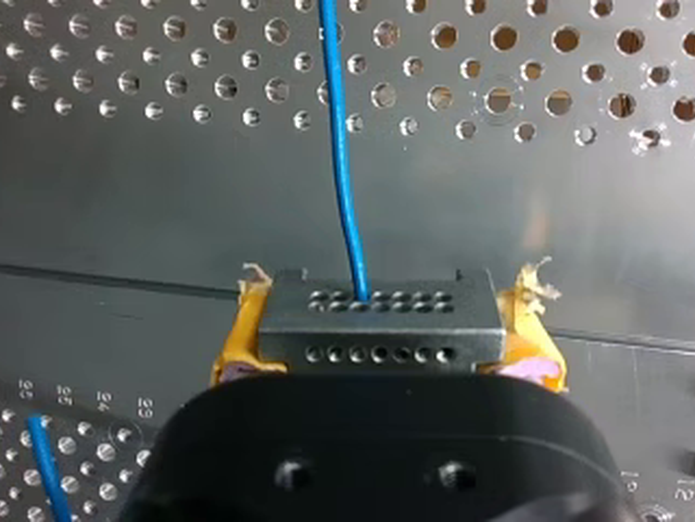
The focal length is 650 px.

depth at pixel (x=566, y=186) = 8.7 inches
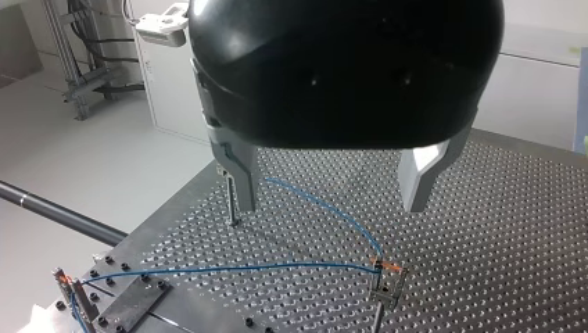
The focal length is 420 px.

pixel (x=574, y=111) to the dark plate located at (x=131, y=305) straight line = 52.1 inches
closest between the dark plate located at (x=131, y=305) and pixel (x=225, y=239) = The dark plate located at (x=131, y=305)
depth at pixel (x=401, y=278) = 17.8 inches
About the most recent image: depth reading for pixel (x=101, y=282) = 23.9 inches
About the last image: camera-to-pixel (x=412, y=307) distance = 23.1 inches
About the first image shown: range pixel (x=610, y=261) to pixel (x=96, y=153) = 7.9 inches
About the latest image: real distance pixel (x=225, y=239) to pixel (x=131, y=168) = 57.2 inches
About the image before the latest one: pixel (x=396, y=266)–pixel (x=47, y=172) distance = 5.9 inches
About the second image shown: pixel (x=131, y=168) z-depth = 77.5 inches
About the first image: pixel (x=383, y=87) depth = 9.1 inches
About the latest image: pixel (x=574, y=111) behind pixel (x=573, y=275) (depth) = 24.8 inches
